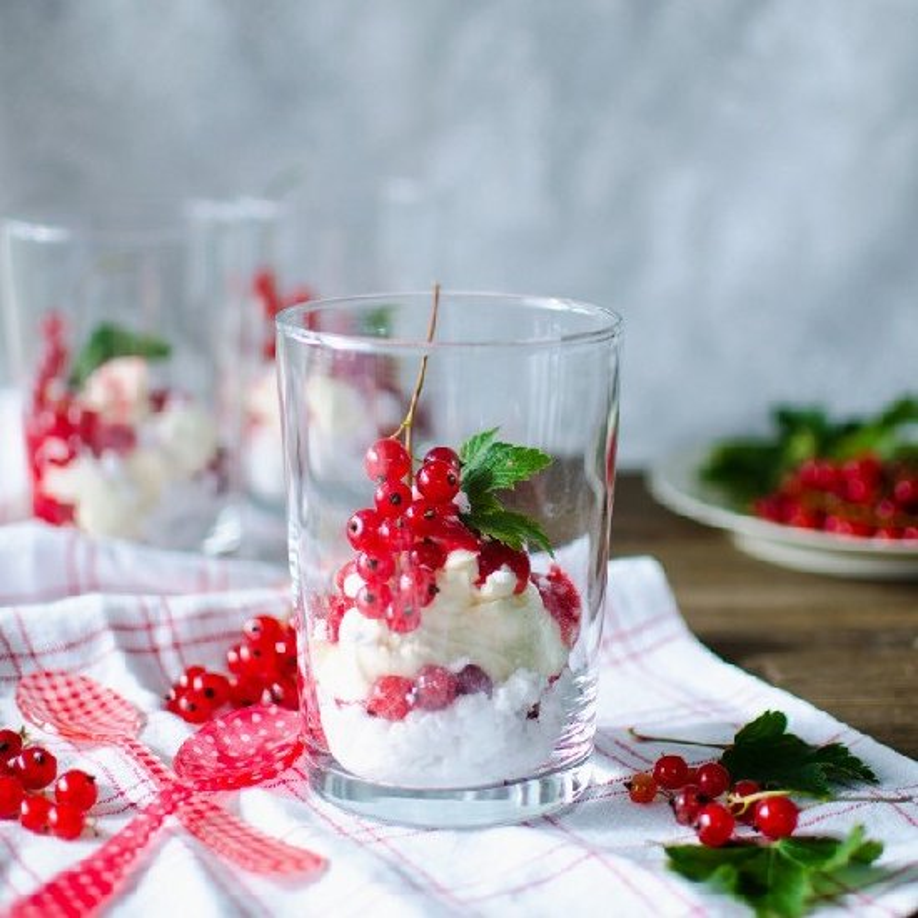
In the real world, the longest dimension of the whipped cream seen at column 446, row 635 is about 2.2 inches.
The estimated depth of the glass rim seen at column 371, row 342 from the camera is 20.2 inches.
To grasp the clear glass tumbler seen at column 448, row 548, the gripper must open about 2.8 inches.
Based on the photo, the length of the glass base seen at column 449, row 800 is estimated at 2.4 inches.
